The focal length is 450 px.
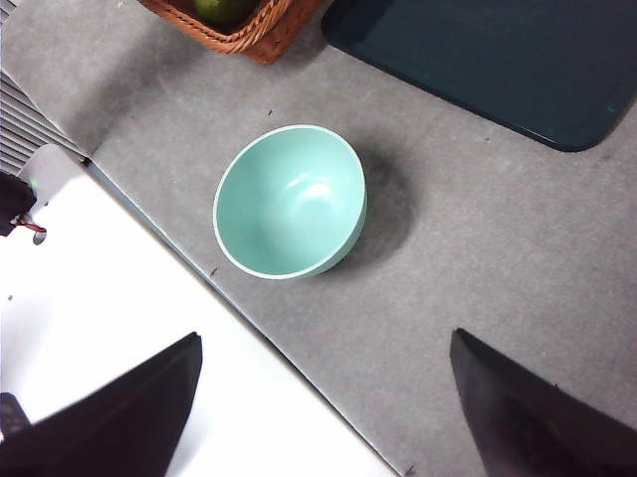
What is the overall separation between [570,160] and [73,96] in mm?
534

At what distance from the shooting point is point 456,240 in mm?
329

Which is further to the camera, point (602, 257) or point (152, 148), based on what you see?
point (152, 148)

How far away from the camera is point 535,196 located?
0.32 metres

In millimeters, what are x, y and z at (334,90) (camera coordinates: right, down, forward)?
(8, -133, 408)

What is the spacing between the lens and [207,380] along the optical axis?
36.3 centimetres

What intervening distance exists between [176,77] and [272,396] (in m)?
0.35

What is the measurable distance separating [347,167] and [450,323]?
0.445ft

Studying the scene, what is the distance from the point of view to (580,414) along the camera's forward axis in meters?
0.08

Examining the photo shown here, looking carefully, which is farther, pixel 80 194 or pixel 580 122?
pixel 80 194

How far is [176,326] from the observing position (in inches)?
15.29

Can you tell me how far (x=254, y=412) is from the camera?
34.1cm

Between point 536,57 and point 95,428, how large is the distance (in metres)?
0.38

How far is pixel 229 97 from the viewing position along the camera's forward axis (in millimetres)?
450

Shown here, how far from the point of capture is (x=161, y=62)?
501 millimetres

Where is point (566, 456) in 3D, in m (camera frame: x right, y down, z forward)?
(0.039, 0.036, 0.073)

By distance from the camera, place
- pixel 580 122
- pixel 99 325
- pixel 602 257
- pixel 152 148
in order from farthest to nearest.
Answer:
1. pixel 152 148
2. pixel 99 325
3. pixel 580 122
4. pixel 602 257
